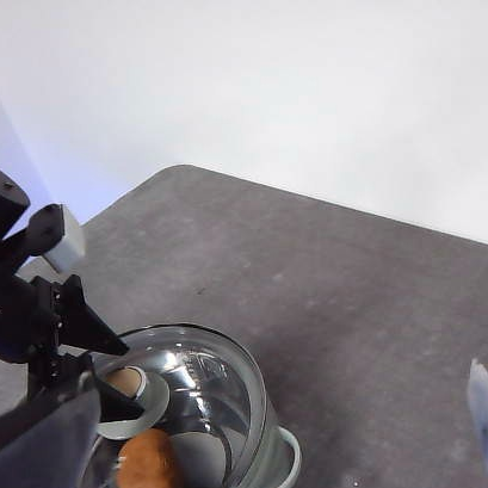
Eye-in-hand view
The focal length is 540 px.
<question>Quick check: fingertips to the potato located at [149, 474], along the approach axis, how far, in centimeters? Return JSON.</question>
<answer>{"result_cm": 23.3}</answer>
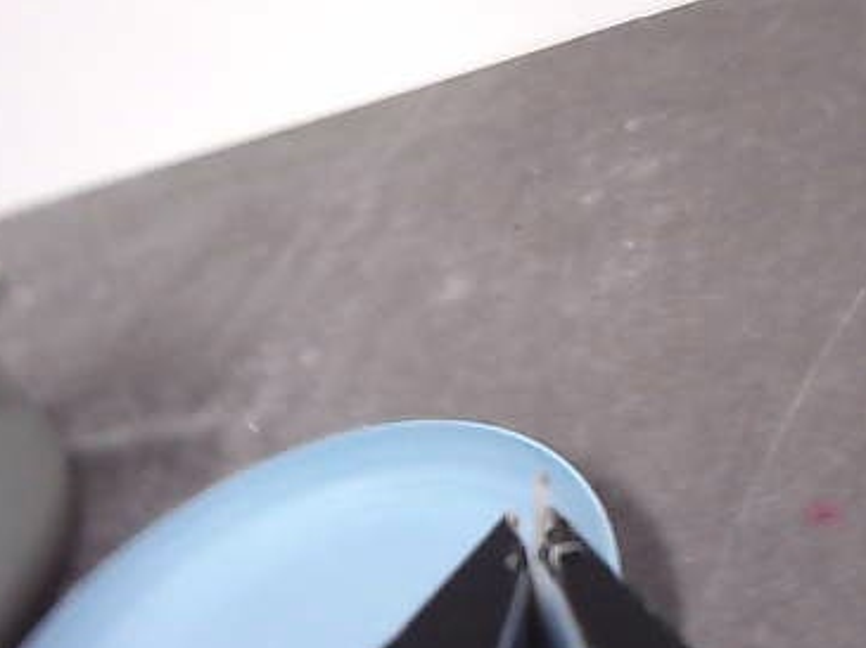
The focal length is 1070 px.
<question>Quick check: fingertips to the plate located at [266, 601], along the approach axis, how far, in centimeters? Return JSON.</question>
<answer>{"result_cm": 15.8}</answer>
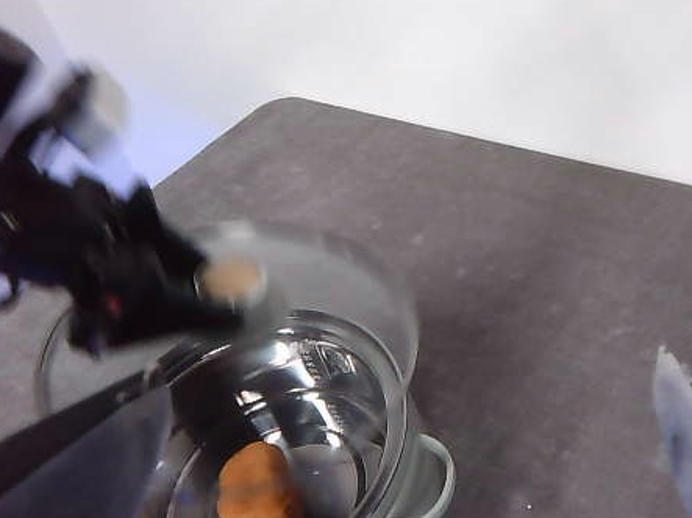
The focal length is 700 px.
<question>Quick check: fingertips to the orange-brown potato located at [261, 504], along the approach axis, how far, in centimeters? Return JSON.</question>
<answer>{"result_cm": 24.7}</answer>
